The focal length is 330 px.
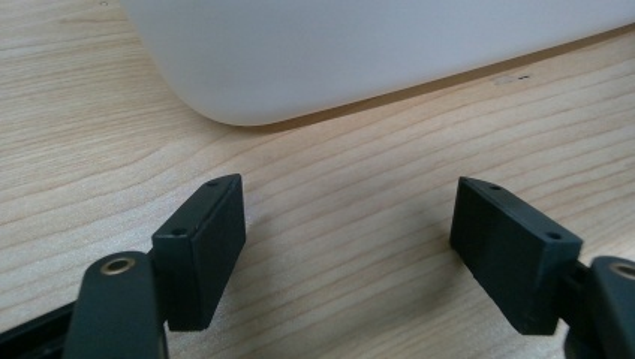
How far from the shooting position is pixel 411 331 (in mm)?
93

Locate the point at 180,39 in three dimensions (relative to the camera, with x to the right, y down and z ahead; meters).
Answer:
(-0.037, -0.038, 0.088)

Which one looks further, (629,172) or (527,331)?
(629,172)

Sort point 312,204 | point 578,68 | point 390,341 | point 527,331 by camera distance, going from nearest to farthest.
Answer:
point 527,331 < point 390,341 < point 312,204 < point 578,68

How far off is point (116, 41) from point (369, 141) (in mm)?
128

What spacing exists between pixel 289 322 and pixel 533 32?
0.449 feet

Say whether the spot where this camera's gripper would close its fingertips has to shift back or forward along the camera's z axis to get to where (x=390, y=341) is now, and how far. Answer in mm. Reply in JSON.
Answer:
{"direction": "back", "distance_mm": 22}

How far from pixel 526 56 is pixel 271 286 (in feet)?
0.495

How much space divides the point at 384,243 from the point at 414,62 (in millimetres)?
64

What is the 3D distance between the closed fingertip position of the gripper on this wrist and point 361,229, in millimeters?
12

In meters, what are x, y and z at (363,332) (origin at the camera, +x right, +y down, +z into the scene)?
(0.013, 0.044, 0.093)

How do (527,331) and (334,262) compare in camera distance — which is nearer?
(527,331)

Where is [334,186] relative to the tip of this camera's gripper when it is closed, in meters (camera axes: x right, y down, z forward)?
(-0.004, -0.005, 0.002)

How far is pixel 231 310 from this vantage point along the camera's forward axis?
96 mm

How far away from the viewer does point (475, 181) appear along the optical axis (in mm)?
85

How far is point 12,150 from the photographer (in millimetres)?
122

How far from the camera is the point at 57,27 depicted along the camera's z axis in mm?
156

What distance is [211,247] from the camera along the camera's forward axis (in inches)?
2.85

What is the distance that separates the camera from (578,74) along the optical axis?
14.4cm

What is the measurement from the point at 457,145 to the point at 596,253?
56mm

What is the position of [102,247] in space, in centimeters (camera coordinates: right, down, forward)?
(-6.9, 2.2, 10.4)

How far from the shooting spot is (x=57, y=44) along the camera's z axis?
0.495ft

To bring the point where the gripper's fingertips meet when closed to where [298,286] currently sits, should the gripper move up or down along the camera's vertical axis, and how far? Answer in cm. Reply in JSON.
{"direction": "down", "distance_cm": 2.5}

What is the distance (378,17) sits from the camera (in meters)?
0.093

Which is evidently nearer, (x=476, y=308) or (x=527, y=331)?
(x=527, y=331)

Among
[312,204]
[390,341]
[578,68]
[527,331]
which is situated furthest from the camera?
[578,68]

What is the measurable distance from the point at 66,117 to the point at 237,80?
83 millimetres
